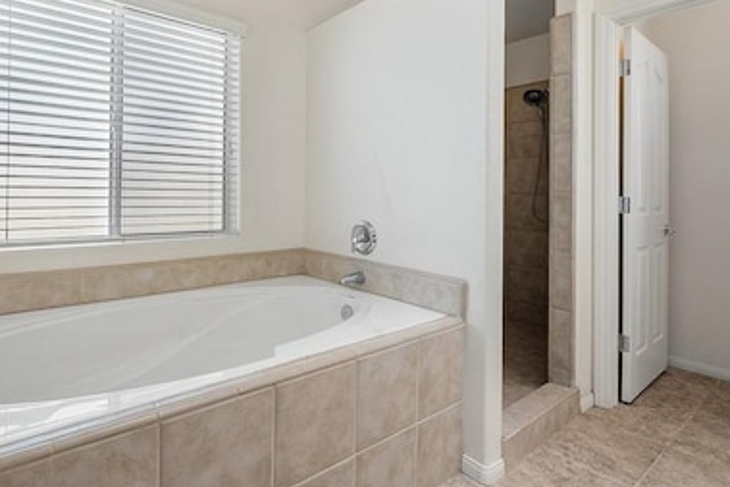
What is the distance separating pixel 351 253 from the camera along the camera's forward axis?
7.29 ft

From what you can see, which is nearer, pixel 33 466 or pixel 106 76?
pixel 33 466

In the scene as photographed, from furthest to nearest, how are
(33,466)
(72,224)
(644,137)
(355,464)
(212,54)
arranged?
(644,137), (212,54), (72,224), (355,464), (33,466)

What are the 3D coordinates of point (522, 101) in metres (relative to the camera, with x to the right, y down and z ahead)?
(1.22, -1.16, 3.62)

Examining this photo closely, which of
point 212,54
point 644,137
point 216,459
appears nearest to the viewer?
point 216,459

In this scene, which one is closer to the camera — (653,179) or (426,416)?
(426,416)

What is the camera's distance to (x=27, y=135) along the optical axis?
1518 mm

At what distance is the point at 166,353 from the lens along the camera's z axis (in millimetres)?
1827

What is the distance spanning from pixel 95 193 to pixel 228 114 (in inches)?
29.5

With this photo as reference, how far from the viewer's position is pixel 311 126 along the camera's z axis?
241 cm

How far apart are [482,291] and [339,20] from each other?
4.92 ft

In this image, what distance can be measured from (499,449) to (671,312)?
1.88 meters

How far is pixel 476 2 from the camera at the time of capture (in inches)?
62.3

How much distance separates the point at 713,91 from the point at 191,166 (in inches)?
118

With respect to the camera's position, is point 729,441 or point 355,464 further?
point 729,441

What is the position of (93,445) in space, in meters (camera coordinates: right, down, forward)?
(-0.54, 0.39, 0.85)

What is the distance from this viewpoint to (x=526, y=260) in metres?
3.74

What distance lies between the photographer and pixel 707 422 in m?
2.39

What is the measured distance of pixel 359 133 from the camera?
2.12 m

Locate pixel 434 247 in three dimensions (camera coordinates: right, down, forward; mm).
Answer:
(256, 0, 1844)

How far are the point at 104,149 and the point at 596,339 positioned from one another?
2.47m

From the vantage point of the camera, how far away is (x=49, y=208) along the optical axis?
5.28ft

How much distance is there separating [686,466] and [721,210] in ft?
5.18
